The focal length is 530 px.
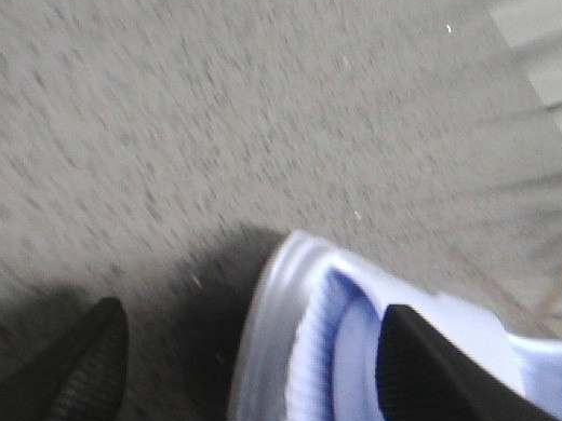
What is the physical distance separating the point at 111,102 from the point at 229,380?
94mm

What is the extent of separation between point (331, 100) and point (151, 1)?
0.350 feet

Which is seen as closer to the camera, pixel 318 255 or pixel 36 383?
pixel 36 383

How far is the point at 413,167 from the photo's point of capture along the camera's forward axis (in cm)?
31.2

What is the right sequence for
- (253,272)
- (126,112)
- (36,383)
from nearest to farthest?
(36,383) → (126,112) → (253,272)

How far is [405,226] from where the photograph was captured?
0.953 feet

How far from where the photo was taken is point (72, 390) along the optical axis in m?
0.08

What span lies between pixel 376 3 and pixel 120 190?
0.22 meters

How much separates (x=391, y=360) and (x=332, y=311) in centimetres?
6.4

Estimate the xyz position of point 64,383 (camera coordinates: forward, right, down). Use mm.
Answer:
(78, -32, 25)

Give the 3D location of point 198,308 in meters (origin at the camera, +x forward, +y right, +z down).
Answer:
(0.167, -0.026, 0.031)

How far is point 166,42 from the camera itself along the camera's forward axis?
0.17m

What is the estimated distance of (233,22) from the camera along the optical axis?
20.5cm

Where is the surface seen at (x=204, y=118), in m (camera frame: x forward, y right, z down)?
(0.184, -0.027, -0.032)

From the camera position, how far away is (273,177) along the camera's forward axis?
8.24 inches

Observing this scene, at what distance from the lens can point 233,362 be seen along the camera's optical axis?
0.17 meters

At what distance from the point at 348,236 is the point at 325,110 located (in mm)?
60

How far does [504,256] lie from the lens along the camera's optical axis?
41.0cm

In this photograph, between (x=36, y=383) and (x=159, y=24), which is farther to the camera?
(x=159, y=24)

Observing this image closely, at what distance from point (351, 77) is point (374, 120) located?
1.07 inches

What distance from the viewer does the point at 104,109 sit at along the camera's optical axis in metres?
0.15

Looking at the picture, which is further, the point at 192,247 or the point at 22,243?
the point at 192,247

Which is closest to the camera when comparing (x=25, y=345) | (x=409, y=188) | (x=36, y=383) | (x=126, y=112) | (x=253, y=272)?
(x=36, y=383)
